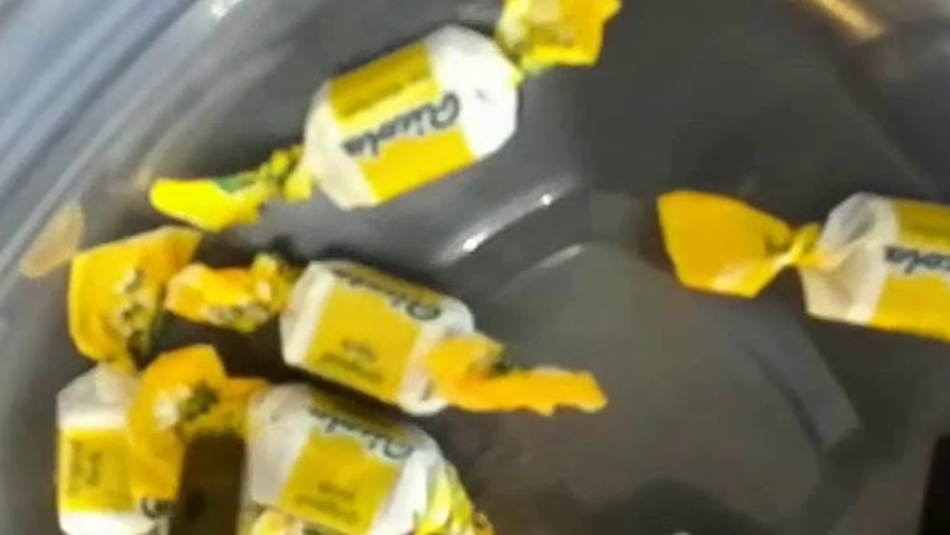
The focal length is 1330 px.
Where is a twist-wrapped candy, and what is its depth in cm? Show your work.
Pixel: (419, 113)
Edges: (361, 65), (437, 178)
Size in the image = √((437 - 361)² + (178 - 65)²) = 136 px
True size ≈ 1.6 cm
Distance = focal length · true size / size in the image = 1330 · 1.6 / 136 = 15.6 cm
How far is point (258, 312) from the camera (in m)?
0.171
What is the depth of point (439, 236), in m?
0.172
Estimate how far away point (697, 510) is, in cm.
18.0
